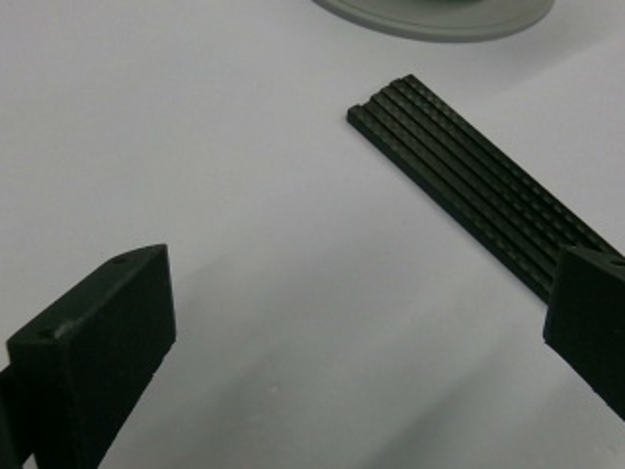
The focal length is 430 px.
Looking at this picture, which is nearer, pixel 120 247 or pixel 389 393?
pixel 389 393

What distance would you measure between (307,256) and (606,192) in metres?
0.119

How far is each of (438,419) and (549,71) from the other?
17.1cm

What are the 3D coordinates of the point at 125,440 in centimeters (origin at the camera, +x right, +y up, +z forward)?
(-4.8, -5.3, 11.0)

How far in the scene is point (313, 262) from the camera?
139 millimetres

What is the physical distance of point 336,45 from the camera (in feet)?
0.651

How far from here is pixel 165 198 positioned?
0.149 meters

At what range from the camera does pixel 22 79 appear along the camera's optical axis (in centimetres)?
17.8

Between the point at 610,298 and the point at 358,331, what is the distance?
0.227 feet

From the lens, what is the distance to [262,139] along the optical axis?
0.165 m

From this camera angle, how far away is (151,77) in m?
0.181

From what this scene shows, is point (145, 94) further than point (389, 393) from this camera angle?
Yes

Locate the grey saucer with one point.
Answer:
(436, 14)

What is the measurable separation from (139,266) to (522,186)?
5.31 inches

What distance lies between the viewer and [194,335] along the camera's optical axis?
0.409 feet

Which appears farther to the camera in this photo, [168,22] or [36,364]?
[168,22]

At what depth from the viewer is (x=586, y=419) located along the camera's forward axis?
117 millimetres

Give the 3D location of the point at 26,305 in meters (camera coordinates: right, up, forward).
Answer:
(-0.085, -0.021, 0.127)

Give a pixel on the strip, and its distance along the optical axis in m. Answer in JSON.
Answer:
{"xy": [483, 186], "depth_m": 0.153}
